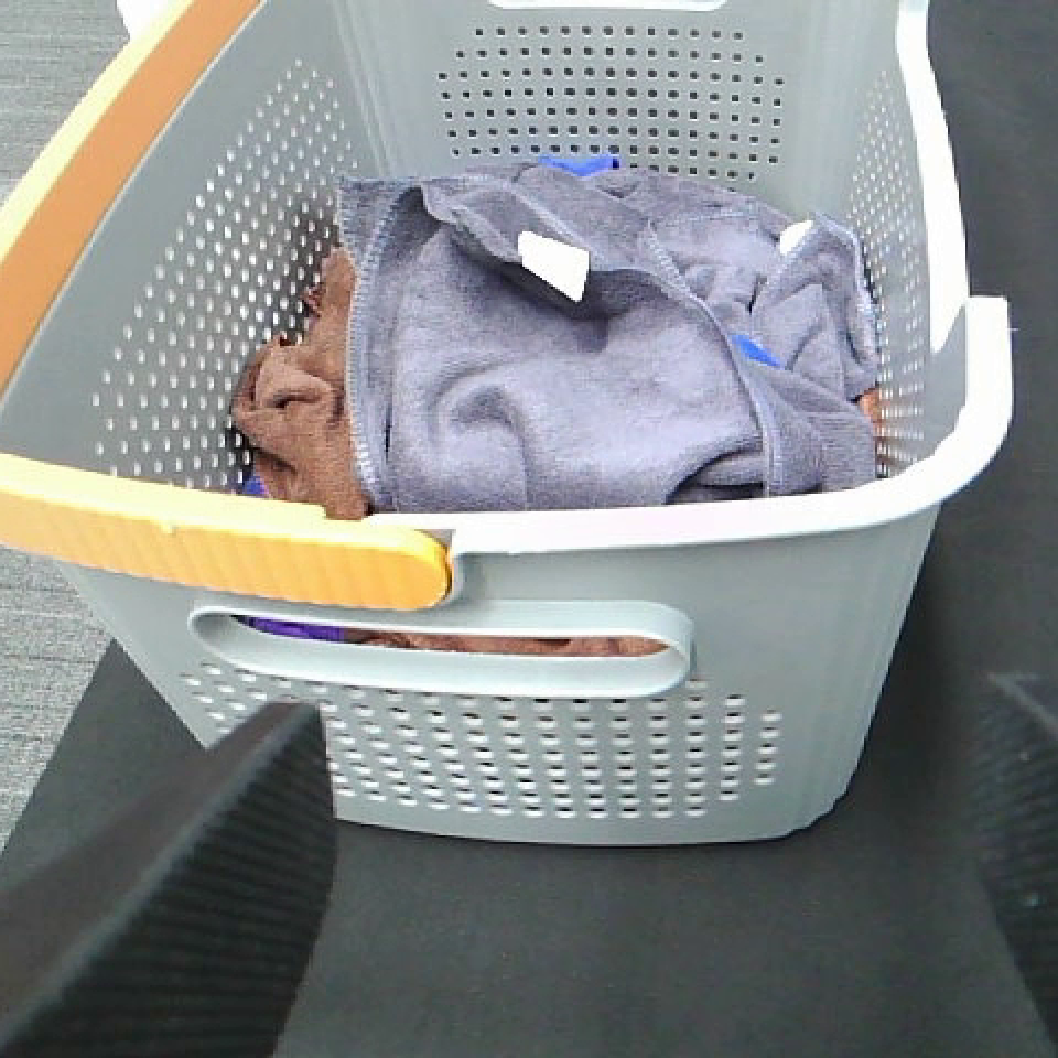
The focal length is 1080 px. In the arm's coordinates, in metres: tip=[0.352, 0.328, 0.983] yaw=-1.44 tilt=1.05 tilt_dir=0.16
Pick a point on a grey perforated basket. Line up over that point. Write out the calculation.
Grey perforated basket: pixel (600, 728)
Spot straight below the gripper: below the picture
Offset right in the picture ≈ -0.014 m
Offset up in the picture ≈ 0.084 m
Picture right, in the arm's axes = (cos(yaw), sin(yaw)) = (cos(-1.44), sin(-1.44)) = (0.130, -0.991)
Picture up, in the arm's axes = (-sin(yaw), cos(yaw)) = (0.991, 0.130)
Move = offset right × picture right + offset up × picture up = -0.014 × (0.130, -0.991) + 0.084 × (0.991, 0.130) = (0.081, 0.025) m
Target = tip + move = (0.352, 0.328) + (0.081, 0.025) = (0.433, 0.353) m
Distance to move = √(0.081² + 0.025²) = 0.085 m
Lined up before moving (within 0.02 m)? 0.085 ≥ 0.02, so no
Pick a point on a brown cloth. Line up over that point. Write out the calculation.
Brown cloth: pixel (292, 400)
Spot straight below the gripper: below the picture
Offset right in the picture ≈ -0.135 m
Offset up in the picture ≈ 0.232 m
Picture right, in the arm's axes = (cos(yaw), sin(yaw)) = (cos(-1.44), sin(-1.44)) = (0.130, -0.991)
Picture up, in the arm's axes = (-sin(yaw), cos(yaw)) = (0.991, 0.130)
Move = offset right × picture right + offset up × picture up = -0.135 × (0.130, -0.991) + 0.232 × (0.991, 0.130) = (0.212, 0.164) m
Target = tip + move = (0.352, 0.328) + (0.212, 0.164) = (0.564, 0.492) m
Distance to move = √(0.212² + 0.164²) = 0.268 m
Lined up before moving (within 0.02 m)? 0.268 ≥ 0.02, so no
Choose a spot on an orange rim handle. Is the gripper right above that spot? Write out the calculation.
Orange rim handle: pixel (135, 510)
Spot straight below the gripper: below the picture
Offset right in the picture ≈ -0.106 m
Offset up in the picture ≈ 0.087 m
Picture right, in the arm's axes = (cos(yaw), sin(yaw)) = (cos(-1.44), sin(-1.44)) = (0.130, -0.991)
Picture up, in the arm's axes = (-sin(yaw), cos(yaw)) = (0.991, 0.130)
Move = offset right × picture right + offset up × picture up = -0.106 × (0.130, -0.991) + 0.087 × (0.991, 0.130) = (0.072, 0.116) m
Target = tip + move = (0.352, 0.328) + (0.072, 0.116) = (0.424, 0.444) m
Distance to move = √(0.072² + 0.116²) = 0.137 m
Lined up (within 0.02 m)? 0.137 ≥ 0.02, so no
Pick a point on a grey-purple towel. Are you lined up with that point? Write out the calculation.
Grey-purple towel: pixel (578, 353)
Spot straight below the gripper: below the picture
Offset right in the picture ≈ -0.030 m
Offset up in the picture ≈ 0.265 m
Picture right, in the arm's axes = (cos(yaw), sin(yaw)) = (cos(-1.44), sin(-1.44)) = (0.130, -0.991)
Picture up, in the arm's axes = (-sin(yaw), cos(yaw)) = (0.991, 0.130)
Move = offset right × picture right + offset up × picture up = -0.030 × (0.130, -0.991) + 0.265 × (0.991, 0.130) = (0.259, 0.064) m
Target = tip + move = (0.352, 0.328) + (0.259, 0.064) = (0.611, 0.392) m
Distance to move = √(0.259² + 0.064²) = 0.267 m
Lined up (within 0.02 m)? 0.267 ≥ 0.02, so no
